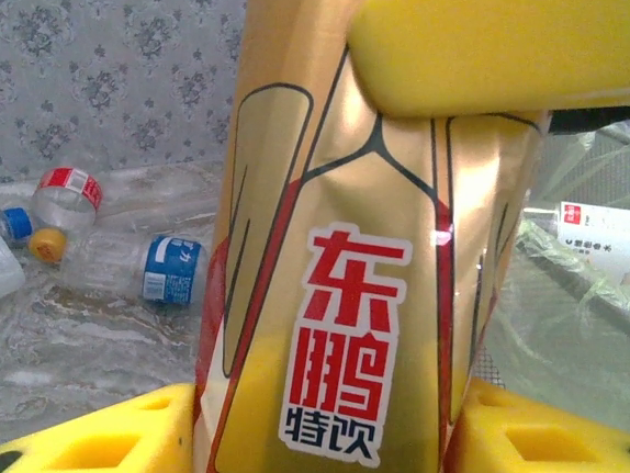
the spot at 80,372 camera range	36.1 centimeters
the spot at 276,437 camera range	7.3 centimeters
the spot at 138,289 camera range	43.1 centimeters
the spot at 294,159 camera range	7.3 centimeters
